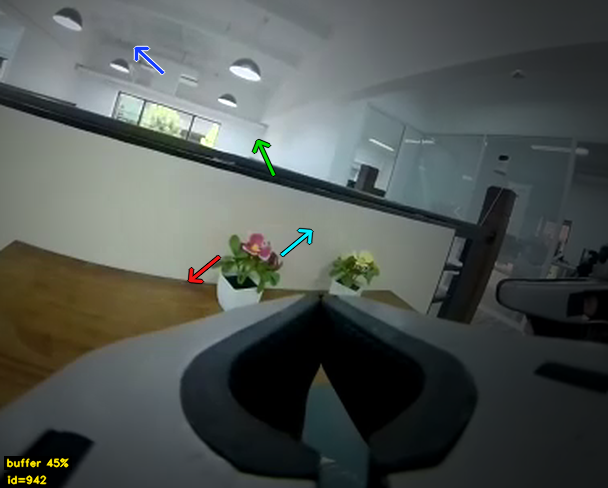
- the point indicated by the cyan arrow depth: 60 cm
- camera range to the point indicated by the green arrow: 494 cm
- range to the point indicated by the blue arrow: 357 cm
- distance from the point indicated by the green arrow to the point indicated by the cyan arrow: 497 cm
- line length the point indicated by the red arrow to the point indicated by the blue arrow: 621 cm
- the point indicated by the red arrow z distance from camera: 52 cm
